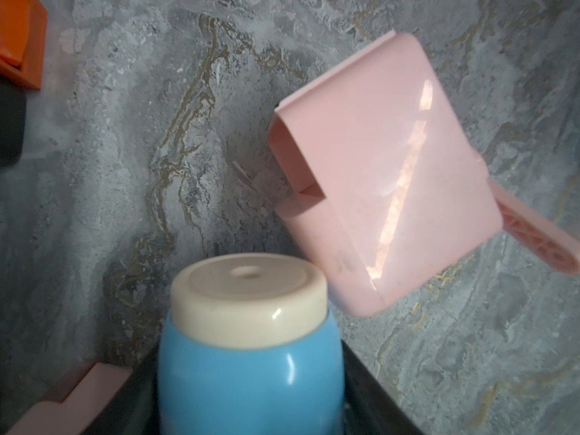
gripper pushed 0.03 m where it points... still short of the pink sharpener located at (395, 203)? No.
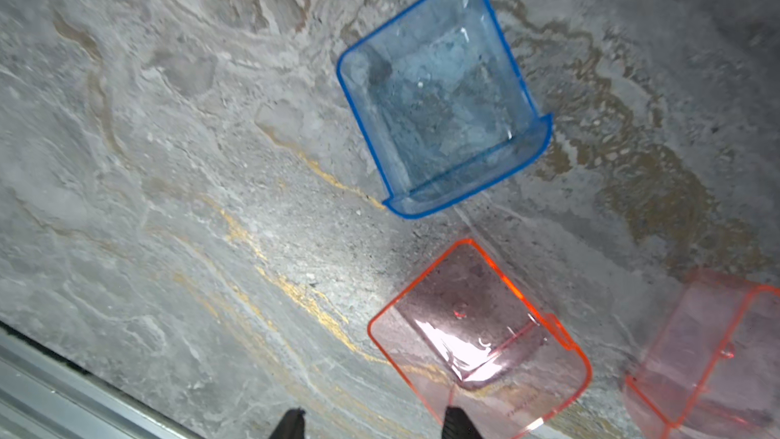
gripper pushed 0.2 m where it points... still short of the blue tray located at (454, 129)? No.
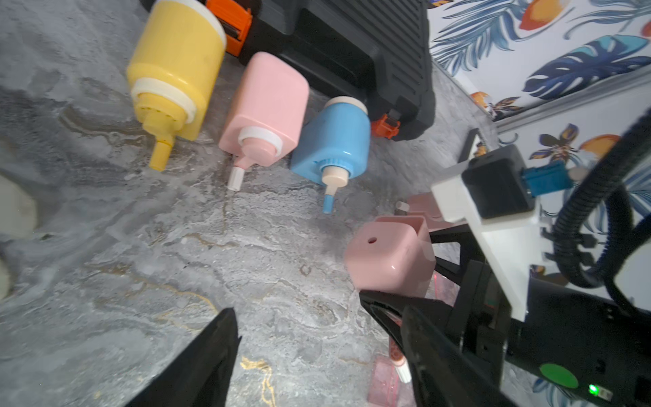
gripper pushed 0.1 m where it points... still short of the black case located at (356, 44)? Yes.
